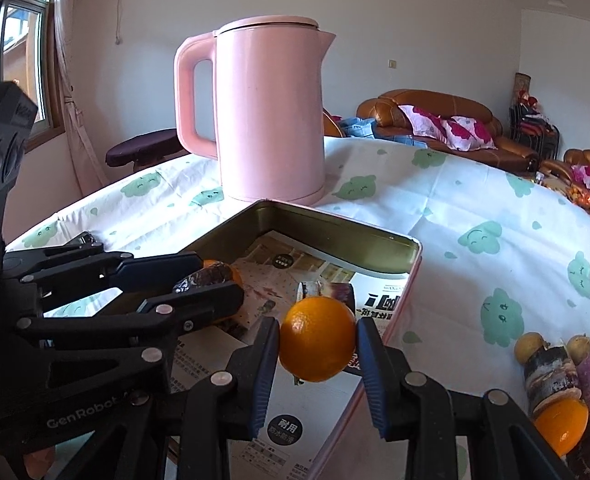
Pixel (x=328, y=138) and pixel (x=173, y=327): distance? (Unit: inches) Format: JSON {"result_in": 15.8}
Need to know if pixel (x=245, y=135) is further from the camera than pixel (x=408, y=79). Format: JSON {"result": false}
From the camera, how far is pixel (x=328, y=138)? (Unit: inches) Format: JSON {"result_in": 17.0}
Estimate how far from the lens pixel (x=265, y=227) is. (Unit: inches) Format: JSON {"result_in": 10.7}
What's the camera depth reading for pixel (x=173, y=327)? (Unit: inches) Format: JSON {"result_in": 3.9}
Distance of pixel (x=174, y=397) from the lens? (Unit: inches) Format: JSON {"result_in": 2.8}
please estimate depth for pixel (x=191, y=227)
(Unit: inches) Format: JSON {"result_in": 12.1}
